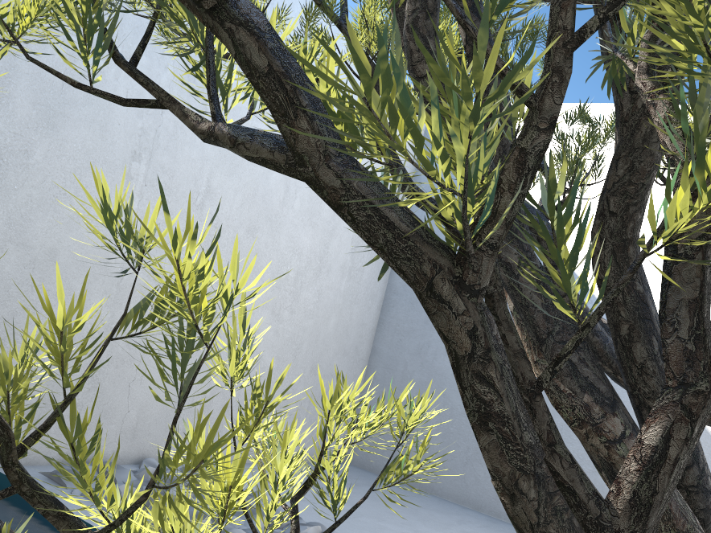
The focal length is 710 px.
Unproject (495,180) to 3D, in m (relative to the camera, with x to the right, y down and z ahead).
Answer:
(0.04, -0.02, 0.20)

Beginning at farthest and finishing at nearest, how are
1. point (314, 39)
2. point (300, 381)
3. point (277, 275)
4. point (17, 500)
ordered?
point (300, 381), point (277, 275), point (17, 500), point (314, 39)

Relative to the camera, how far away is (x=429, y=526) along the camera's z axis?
3775mm

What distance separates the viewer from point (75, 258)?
10.4ft

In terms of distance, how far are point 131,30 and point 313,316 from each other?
2066 mm

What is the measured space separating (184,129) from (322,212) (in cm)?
121

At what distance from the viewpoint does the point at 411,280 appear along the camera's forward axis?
0.22m

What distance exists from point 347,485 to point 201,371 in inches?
48.1

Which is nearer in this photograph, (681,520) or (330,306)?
(681,520)

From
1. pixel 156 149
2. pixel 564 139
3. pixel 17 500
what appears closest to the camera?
pixel 564 139

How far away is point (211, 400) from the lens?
396 centimetres

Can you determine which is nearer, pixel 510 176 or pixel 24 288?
pixel 510 176

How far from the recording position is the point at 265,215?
4.12m

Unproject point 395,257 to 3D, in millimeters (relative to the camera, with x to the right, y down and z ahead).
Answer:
(12, -3, 217)

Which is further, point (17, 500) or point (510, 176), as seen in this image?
point (17, 500)

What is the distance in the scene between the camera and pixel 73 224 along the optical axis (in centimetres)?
313

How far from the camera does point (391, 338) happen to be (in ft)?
16.9

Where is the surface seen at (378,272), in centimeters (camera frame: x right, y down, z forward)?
(17, 5, 516)

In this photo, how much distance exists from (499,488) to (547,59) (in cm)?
13

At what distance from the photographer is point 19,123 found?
2886 millimetres

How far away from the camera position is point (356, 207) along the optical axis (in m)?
0.22

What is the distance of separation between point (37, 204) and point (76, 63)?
619mm

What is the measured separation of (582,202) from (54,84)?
3.17 meters
